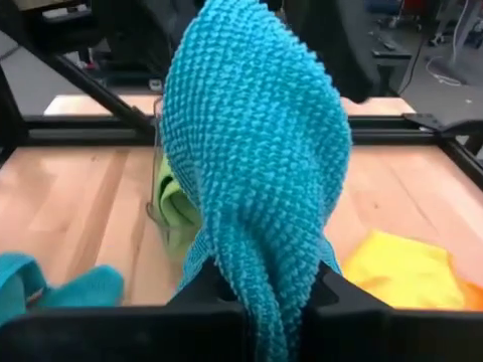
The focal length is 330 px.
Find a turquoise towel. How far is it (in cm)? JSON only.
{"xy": [260, 272], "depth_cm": 6.1}
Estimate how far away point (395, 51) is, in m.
1.875
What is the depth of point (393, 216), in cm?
43.2
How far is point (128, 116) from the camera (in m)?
0.501
